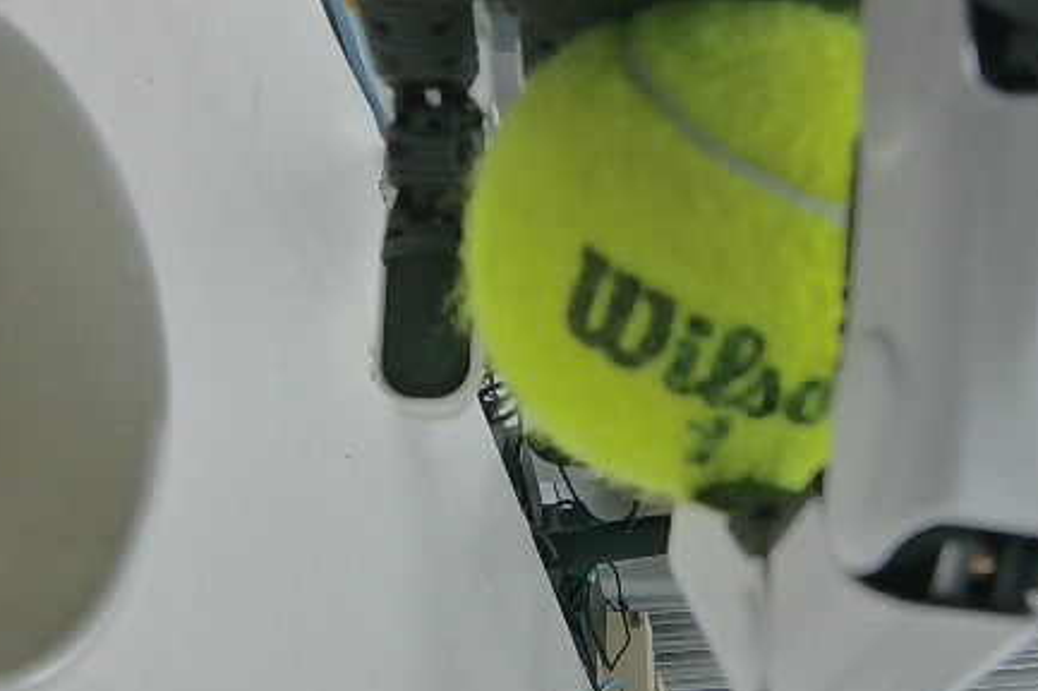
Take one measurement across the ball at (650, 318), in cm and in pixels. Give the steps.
Physical size ≈ 4.9 cm
Endpoints: (638, 493), (673, 3)
Size in pixels = sqrt((673 - 638)^2 + (493 - 3)^2) = 491 px
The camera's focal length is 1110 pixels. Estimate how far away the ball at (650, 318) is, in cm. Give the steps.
Depth = focal length * physical size / size in pixels = 1110 * 4.9 / 491 = 11.1 cm
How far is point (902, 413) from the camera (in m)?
0.075
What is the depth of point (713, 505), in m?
0.110
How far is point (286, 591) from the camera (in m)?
0.460
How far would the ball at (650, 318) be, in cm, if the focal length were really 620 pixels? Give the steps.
Depth = focal length * physical size / size in pixels = 620 * 4.9 / 491 = 6.2 cm
